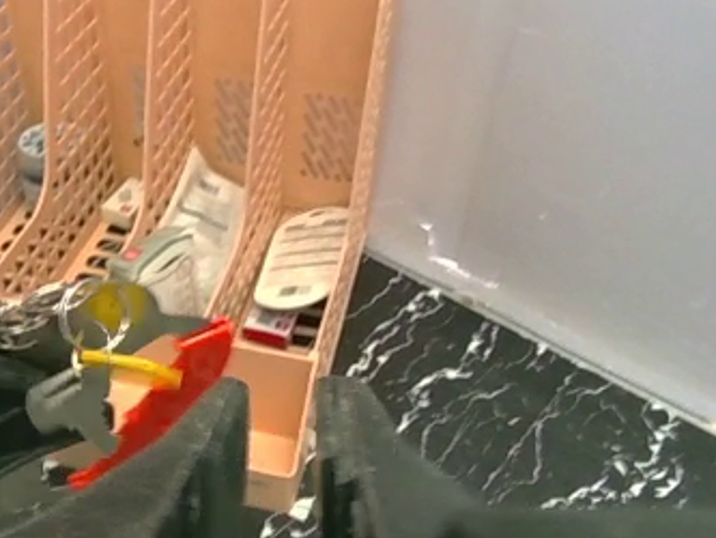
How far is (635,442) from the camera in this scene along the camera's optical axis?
64.0 centimetres

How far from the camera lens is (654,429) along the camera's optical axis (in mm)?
651

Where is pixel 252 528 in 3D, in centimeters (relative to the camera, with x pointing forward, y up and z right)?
(55.0, -17.1, -7.0)

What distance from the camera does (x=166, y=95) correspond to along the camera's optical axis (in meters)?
0.657

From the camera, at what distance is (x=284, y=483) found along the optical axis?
1.784 feet

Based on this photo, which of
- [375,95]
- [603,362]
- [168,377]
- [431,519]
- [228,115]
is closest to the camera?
[431,519]

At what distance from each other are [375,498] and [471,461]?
0.543 metres

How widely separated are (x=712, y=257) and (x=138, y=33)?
487 mm

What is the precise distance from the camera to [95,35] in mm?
699

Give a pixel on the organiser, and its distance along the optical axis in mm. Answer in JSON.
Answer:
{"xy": [325, 93], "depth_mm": 717}

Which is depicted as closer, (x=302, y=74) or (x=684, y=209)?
(x=684, y=209)

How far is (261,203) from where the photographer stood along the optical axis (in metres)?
0.685

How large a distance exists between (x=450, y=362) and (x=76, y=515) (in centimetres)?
61.4

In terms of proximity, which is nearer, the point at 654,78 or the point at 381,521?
the point at 381,521

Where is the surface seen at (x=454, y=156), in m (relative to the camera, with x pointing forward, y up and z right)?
(0.717, 0.094, 0.080)

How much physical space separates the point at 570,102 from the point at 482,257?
0.548ft

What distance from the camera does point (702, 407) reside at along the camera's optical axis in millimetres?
667

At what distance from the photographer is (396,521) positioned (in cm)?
8.0

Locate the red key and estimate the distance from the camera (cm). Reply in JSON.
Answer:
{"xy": [164, 384], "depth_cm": 26.8}
